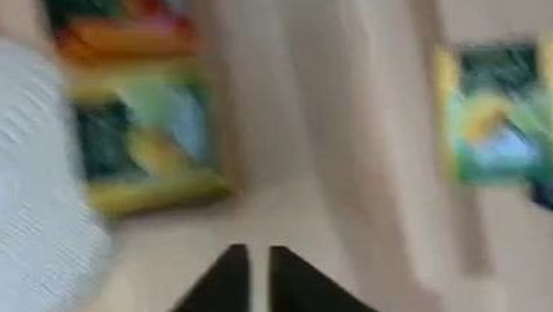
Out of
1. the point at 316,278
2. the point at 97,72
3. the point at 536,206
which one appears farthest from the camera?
the point at 536,206

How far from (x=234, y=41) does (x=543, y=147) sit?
184mm

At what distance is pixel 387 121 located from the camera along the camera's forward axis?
0.288m

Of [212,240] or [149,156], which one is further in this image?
[212,240]

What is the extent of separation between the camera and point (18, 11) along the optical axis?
0.985 feet

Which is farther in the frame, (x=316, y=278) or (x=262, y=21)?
(x=262, y=21)

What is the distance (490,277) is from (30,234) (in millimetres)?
287

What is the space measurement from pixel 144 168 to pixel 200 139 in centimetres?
3.3

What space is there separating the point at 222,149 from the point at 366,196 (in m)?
0.090

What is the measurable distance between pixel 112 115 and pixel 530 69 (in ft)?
0.744

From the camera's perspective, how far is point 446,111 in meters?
0.284

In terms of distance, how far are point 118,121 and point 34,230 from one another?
0.402 ft

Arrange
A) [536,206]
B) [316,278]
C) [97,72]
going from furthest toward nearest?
[536,206] → [97,72] → [316,278]

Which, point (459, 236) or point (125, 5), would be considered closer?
point (125, 5)

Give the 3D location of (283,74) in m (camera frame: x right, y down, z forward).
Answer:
(0.003, -0.048, 0.291)

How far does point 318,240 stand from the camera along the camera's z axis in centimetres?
29.2

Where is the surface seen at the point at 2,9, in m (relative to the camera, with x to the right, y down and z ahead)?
(-0.181, -0.097, 0.301)

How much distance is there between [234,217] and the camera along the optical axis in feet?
0.966

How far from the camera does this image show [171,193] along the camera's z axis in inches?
9.51

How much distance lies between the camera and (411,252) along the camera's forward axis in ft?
0.947

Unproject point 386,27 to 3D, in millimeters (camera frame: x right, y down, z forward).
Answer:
(61, -73, 287)

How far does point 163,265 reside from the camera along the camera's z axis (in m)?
0.298

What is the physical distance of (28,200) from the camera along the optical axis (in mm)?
296
